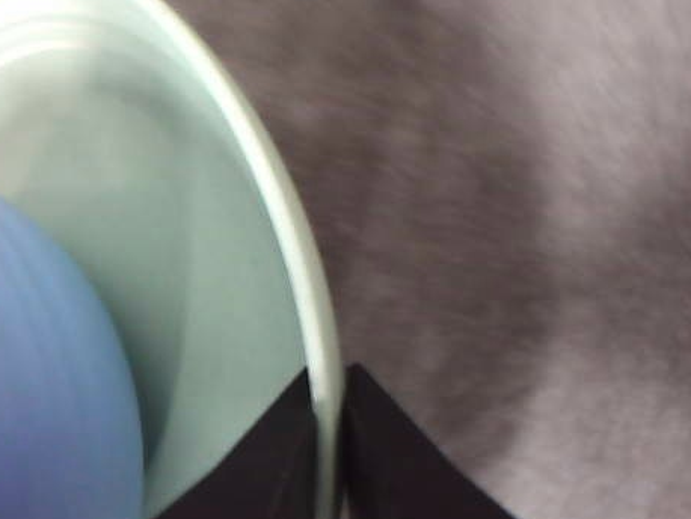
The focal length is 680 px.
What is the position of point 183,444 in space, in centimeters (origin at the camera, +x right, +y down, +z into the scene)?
(-3.4, 3.9, 14.4)

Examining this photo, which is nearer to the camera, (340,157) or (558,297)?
(558,297)

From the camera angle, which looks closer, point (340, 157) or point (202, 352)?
point (202, 352)

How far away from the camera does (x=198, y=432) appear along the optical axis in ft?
0.46

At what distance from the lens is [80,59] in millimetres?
150

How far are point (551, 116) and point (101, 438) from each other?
10.8 cm

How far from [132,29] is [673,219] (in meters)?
0.11

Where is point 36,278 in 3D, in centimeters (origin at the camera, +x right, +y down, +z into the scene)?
(-5.5, 0.3, 12.2)

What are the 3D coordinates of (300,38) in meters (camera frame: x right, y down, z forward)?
(-0.012, -0.060, 0.180)

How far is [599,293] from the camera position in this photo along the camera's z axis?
0.14 meters

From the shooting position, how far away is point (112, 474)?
12.2 centimetres

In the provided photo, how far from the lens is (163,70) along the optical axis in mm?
137

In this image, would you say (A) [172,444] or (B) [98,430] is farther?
(A) [172,444]

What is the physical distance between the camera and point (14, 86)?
6.36 inches

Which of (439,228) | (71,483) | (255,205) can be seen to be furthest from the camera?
(439,228)

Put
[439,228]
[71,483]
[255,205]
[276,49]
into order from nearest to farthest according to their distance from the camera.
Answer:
[71,483] < [255,205] < [439,228] < [276,49]

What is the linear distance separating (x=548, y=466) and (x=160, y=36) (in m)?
0.11

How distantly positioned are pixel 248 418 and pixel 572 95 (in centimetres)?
9.3

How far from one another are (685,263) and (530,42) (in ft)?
0.18

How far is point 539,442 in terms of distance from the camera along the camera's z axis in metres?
0.14

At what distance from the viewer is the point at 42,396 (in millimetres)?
109

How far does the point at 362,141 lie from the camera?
16.7 cm

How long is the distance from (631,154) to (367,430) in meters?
0.08
